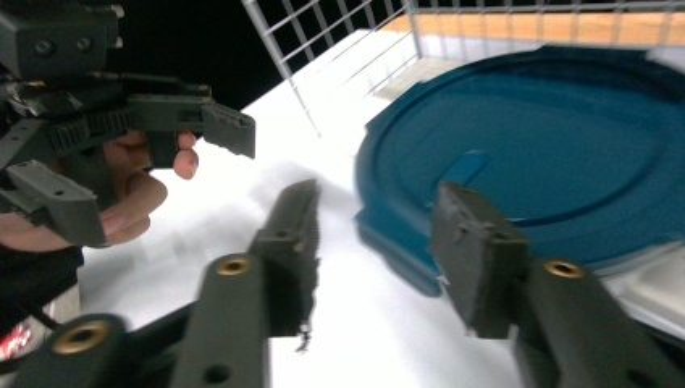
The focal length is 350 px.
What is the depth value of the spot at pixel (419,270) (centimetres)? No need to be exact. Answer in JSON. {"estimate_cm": 13}
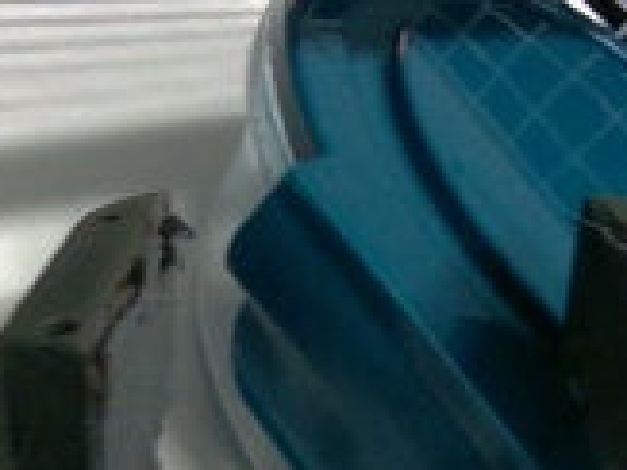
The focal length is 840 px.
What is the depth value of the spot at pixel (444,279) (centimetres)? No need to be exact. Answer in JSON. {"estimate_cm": 9}
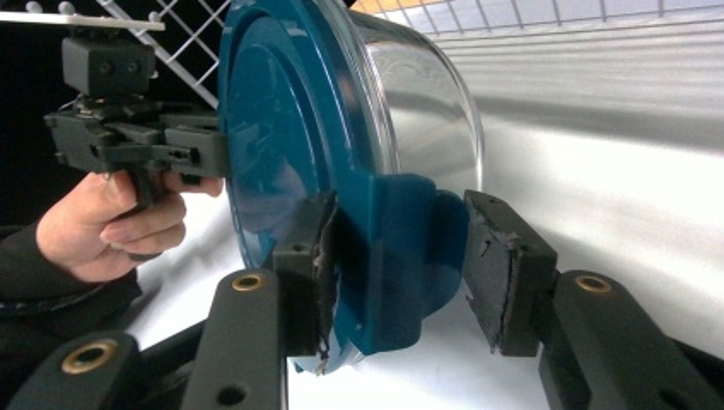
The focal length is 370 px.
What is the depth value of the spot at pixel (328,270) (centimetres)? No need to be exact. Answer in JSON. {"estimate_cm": 8}
